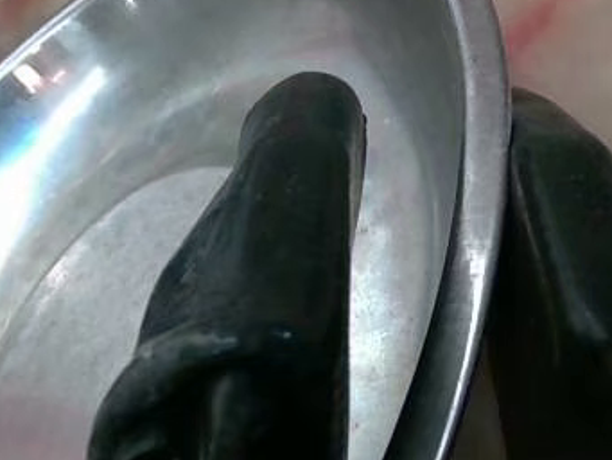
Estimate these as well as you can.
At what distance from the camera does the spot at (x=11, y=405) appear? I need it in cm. approximately 18.5 centimetres
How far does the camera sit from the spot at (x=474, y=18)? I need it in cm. approximately 9.3 centimetres
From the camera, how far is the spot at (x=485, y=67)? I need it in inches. approximately 3.3 inches
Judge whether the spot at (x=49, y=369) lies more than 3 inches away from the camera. yes
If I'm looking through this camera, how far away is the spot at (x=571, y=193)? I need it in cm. approximately 6.5 centimetres
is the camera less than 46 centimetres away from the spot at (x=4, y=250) yes
